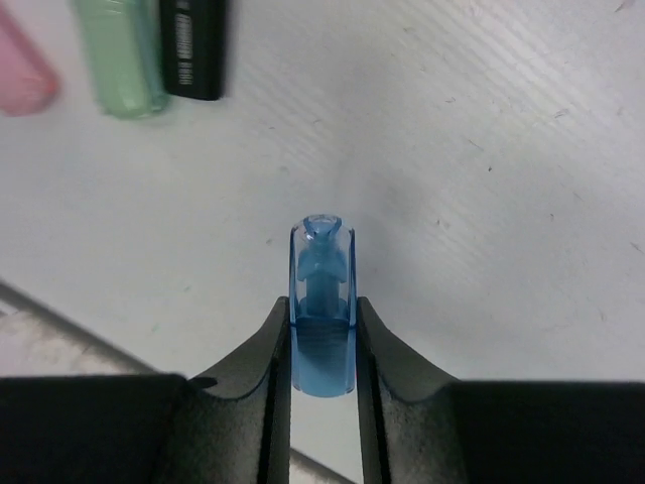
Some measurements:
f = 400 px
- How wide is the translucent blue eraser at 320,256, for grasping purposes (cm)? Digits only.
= 2.2
